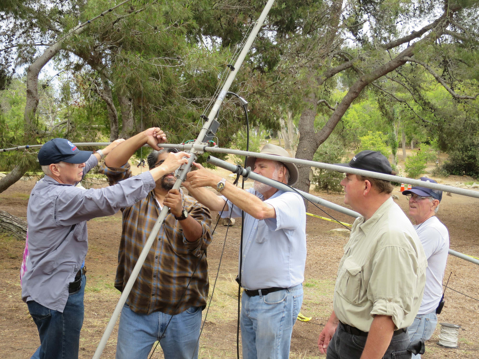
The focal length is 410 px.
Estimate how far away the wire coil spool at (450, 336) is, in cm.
492.6
